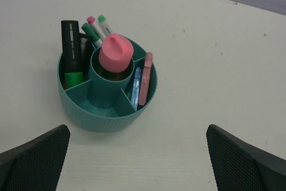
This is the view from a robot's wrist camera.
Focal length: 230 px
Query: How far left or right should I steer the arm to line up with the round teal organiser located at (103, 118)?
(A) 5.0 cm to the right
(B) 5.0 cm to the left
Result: B
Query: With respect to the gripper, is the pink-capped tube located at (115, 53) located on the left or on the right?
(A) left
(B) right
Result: A
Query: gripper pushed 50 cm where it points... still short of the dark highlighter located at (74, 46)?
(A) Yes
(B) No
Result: B
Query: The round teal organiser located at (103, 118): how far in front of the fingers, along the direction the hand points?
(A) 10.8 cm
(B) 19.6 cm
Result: A
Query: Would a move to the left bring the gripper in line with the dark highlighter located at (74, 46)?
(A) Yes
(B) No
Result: A
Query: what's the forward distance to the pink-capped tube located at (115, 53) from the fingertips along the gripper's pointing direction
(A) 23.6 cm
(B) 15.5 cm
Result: B
